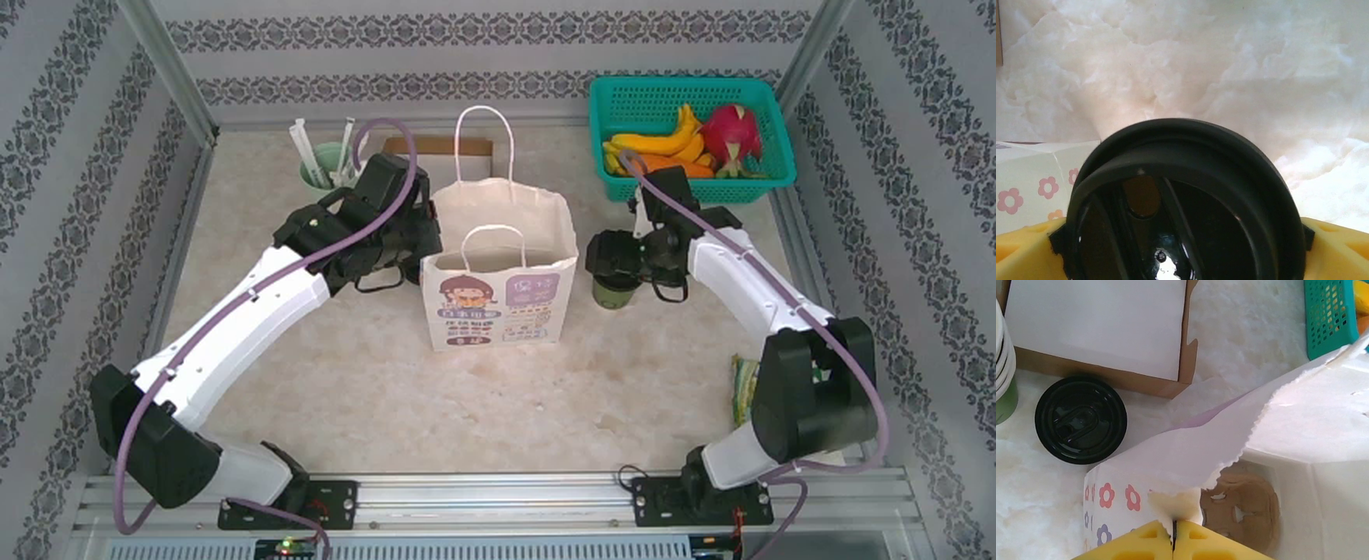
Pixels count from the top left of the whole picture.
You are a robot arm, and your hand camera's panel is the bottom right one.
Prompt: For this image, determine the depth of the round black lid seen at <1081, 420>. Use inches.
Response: The depth is 11.6 in.

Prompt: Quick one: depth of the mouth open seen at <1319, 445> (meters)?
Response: It's 0.251 m away.

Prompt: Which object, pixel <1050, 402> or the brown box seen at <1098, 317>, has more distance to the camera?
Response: The brown box seen at <1098, 317> is the farther one.

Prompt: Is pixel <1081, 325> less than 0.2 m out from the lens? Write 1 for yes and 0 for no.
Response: 0

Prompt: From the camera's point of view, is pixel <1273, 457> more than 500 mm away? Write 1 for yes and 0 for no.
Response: 0

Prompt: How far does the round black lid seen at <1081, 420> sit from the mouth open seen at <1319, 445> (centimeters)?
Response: Around 23.3 cm.

